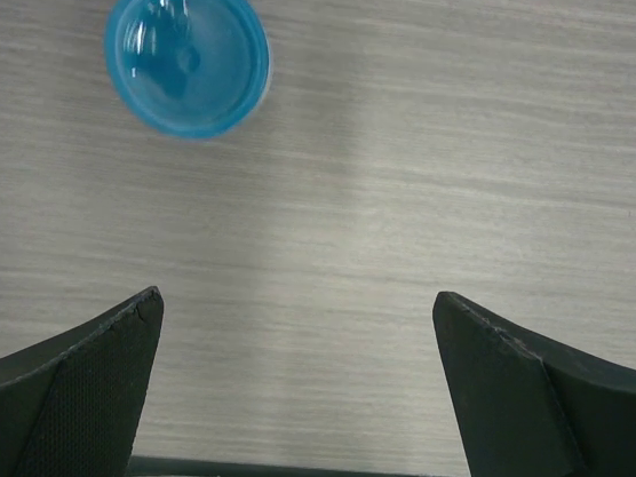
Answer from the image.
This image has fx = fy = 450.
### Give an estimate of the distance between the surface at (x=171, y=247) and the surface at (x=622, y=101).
roughly 281 millimetres

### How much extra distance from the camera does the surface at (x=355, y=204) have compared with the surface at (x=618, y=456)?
That's about 207 millimetres.

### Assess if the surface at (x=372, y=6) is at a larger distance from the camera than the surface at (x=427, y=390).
No.

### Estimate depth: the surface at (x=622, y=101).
Roughly 260 millimetres from the viewpoint.

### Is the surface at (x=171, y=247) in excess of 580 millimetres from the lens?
No.

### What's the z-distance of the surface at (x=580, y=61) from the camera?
The depth is 252 millimetres.

